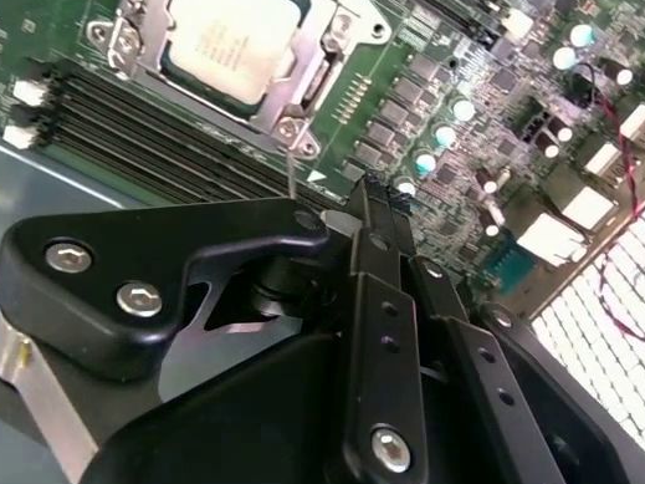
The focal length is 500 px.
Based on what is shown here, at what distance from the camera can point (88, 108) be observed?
0.679 feet

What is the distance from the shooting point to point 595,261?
0.192m

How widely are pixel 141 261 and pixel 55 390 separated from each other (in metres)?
0.022

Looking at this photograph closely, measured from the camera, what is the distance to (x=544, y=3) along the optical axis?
0.164m

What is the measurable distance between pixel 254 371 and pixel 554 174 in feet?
0.592

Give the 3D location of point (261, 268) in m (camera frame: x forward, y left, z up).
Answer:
(0.107, 0.013, -0.006)

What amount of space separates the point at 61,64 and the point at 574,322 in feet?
0.741

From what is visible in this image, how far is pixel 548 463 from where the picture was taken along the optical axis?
71 mm

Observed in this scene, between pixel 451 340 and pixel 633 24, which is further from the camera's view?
pixel 633 24

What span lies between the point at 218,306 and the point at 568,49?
16.0 cm

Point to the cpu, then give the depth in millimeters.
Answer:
(230, 29), 184 millimeters

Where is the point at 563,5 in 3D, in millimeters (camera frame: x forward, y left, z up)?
(179, -90, 88)

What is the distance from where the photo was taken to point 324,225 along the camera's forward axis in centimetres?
11.5

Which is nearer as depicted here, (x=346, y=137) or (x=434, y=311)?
(x=434, y=311)

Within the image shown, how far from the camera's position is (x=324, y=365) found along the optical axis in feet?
0.266

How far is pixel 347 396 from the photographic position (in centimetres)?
6.8

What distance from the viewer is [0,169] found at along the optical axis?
207mm

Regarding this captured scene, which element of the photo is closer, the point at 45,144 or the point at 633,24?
the point at 633,24
